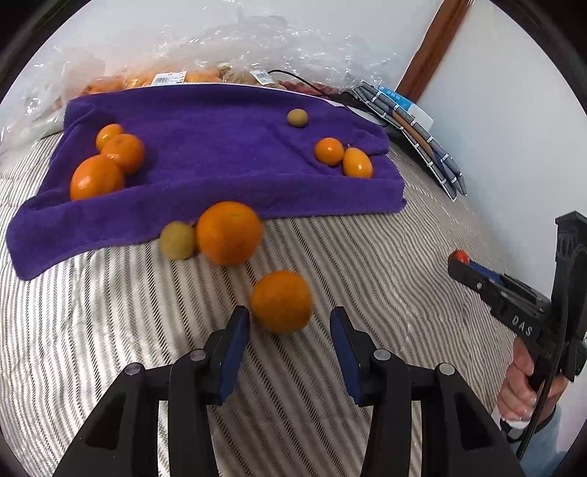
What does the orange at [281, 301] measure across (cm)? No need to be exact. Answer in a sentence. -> The true width of the orange at [281, 301] is 3cm.
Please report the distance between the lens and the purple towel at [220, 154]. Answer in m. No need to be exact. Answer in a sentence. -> In camera coordinates, the purple towel at [220, 154] has a depth of 0.19m.
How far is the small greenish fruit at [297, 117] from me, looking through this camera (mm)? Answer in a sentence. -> From where the picture was taken, the small greenish fruit at [297, 117] is about 255mm away.
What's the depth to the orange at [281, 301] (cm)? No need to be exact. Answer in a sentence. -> The range from the camera to the orange at [281, 301] is 11cm.
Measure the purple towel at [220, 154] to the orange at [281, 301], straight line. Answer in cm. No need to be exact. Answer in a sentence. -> A straight line from the purple towel at [220, 154] to the orange at [281, 301] would be 15cm long.
